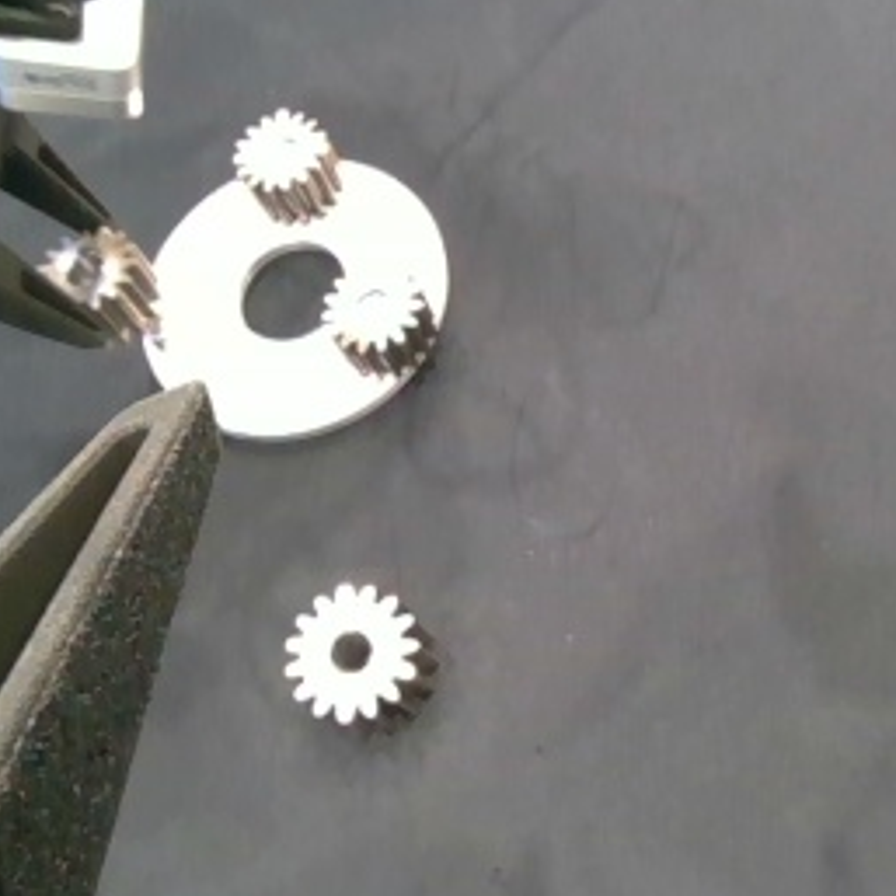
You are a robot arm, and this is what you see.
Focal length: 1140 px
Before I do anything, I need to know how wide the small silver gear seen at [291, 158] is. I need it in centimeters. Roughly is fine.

4

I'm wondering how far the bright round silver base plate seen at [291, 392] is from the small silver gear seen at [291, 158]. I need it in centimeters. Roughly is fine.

10

